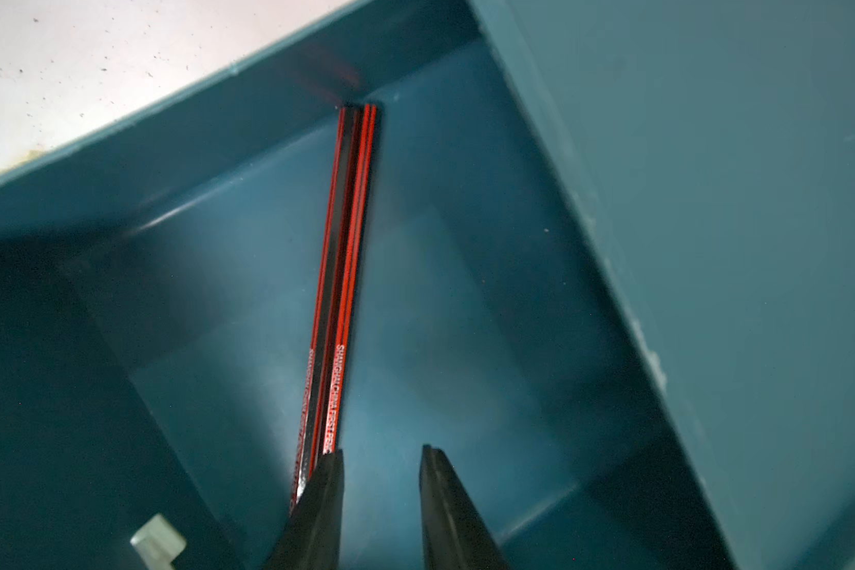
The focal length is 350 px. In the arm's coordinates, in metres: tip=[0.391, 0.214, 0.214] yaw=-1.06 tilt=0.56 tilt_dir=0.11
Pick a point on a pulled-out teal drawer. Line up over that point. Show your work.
Pulled-out teal drawer: at (156, 176)
Going straight down, the gripper lands at: (355, 414)
Error right in the picture ≈ -0.064 m
Error up in the picture ≈ 0.077 m
Picture right, in the arm's axes = (cos(yaw), sin(yaw)) = (cos(-1.06), sin(-1.06)) = (0.489, -0.872)
Picture up, in the arm's axes = (-sin(yaw), cos(yaw)) = (0.872, 0.489)
Move = error right × picture right + error up × picture up = -0.064 × (0.489, -0.872) + 0.077 × (0.872, 0.489) = (0.036, 0.093) m
Goal = tip + move = (0.391, 0.214) + (0.036, 0.093) = (0.427, 0.307) m
Length of the move = √(0.036² + 0.093²) = 0.100 m
Lined up to begin with (within 0.02 m)? 0.100 ≥ 0.02, so no
